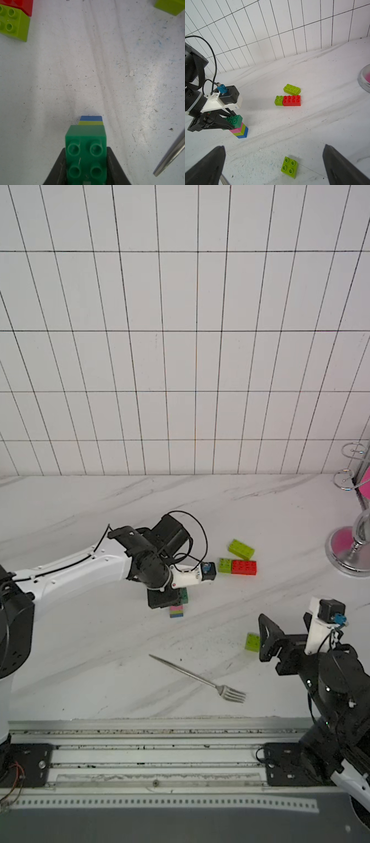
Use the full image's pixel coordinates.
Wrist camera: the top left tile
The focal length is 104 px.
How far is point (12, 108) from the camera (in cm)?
15.4
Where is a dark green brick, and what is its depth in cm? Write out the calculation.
Location: (85, 150)
Opposite edges: (65, 152), (106, 152)
Size in the image = 106 - 65 = 41 px
Real size ≈ 2.9 cm
Distance = focal length × real size / size in the image = 104 × 2.9 / 41 = 7.4 cm
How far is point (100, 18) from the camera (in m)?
0.133
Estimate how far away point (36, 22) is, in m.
0.138
